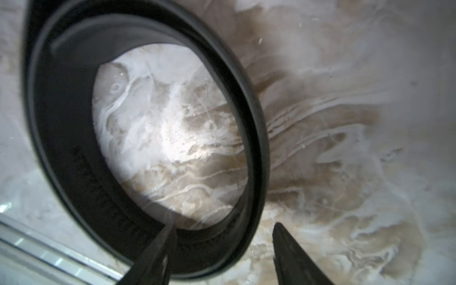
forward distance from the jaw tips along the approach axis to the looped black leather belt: 2.4 cm.
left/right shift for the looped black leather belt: 6.8 cm to the left.
